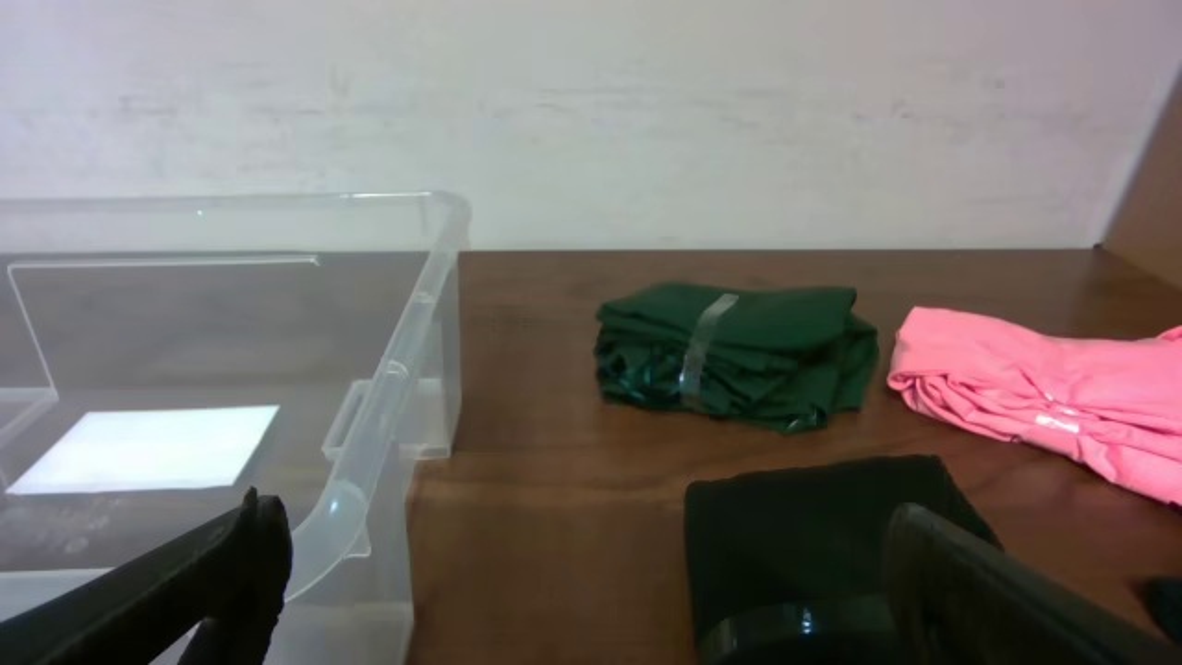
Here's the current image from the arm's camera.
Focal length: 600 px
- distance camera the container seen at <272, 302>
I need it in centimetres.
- About 37.2 cm
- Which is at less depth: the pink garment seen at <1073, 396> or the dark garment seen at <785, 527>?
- The dark garment
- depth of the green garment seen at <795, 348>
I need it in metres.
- About 0.367 m
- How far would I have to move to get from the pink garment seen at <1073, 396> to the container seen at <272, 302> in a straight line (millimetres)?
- About 483 mm
